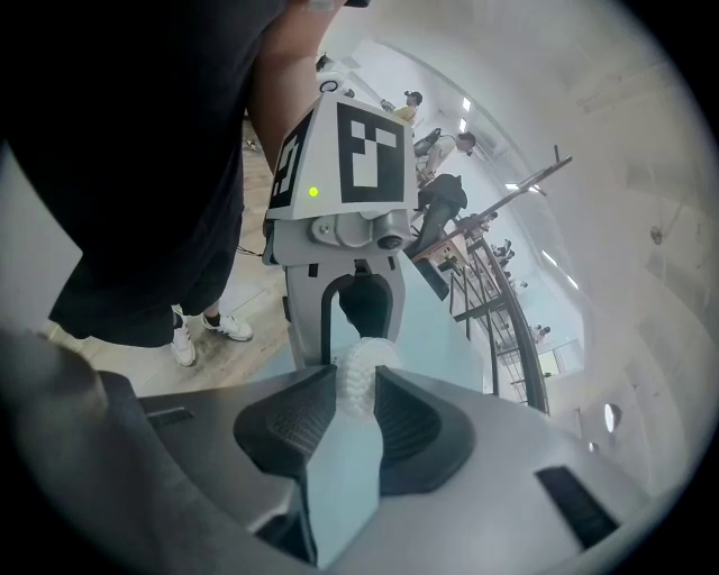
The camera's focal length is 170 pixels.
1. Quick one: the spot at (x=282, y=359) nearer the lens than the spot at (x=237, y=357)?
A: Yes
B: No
A
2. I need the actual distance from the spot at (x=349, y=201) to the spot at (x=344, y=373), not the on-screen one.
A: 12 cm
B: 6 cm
A
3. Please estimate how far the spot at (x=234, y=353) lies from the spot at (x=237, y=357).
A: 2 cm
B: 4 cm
B
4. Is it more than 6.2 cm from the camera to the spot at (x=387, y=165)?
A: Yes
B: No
A
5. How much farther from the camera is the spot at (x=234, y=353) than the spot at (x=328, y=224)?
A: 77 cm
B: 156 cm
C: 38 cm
A
